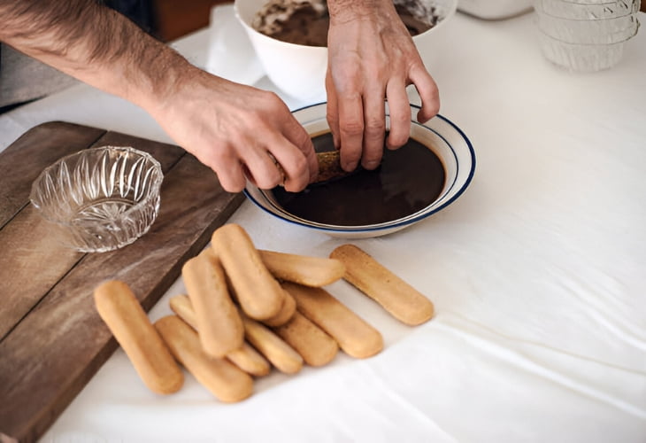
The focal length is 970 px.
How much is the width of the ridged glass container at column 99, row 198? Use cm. about 12.1 centimeters
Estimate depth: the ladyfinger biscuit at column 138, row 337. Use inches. about 30.6 inches
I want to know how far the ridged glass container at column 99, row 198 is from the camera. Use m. about 0.947 meters
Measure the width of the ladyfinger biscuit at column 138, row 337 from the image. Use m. about 0.030 meters
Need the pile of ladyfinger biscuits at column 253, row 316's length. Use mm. about 251 millimeters
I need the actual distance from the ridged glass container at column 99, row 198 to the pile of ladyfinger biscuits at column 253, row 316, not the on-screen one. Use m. about 0.259 meters
